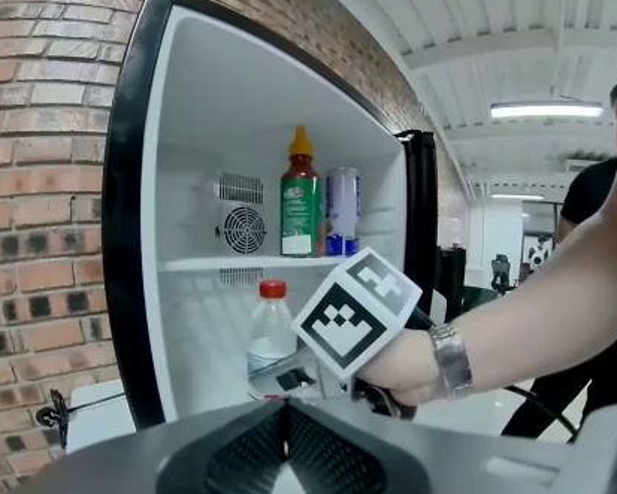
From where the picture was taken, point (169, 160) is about 29.8 centimeters away.
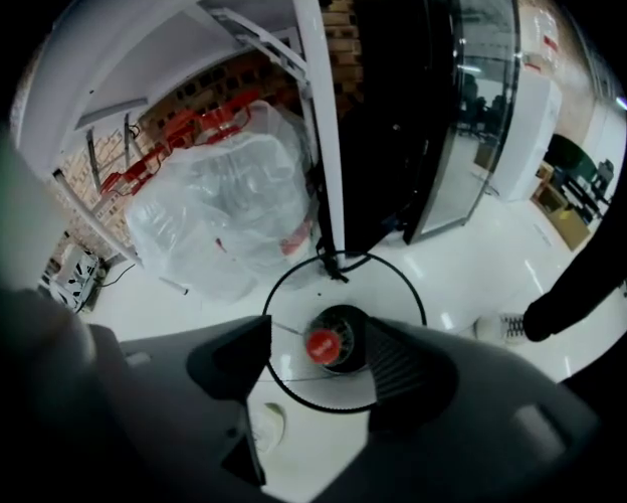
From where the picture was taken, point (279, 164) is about 21.7 centimeters away.
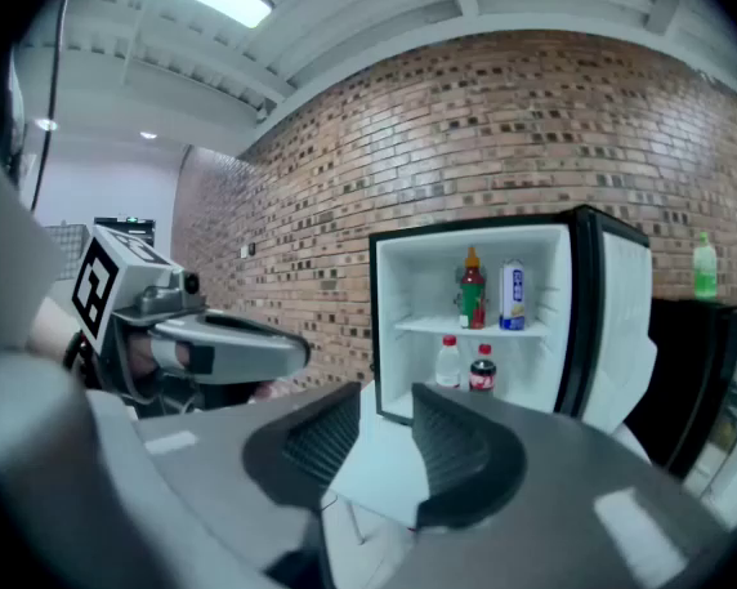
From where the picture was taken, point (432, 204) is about 71.7 centimeters away.
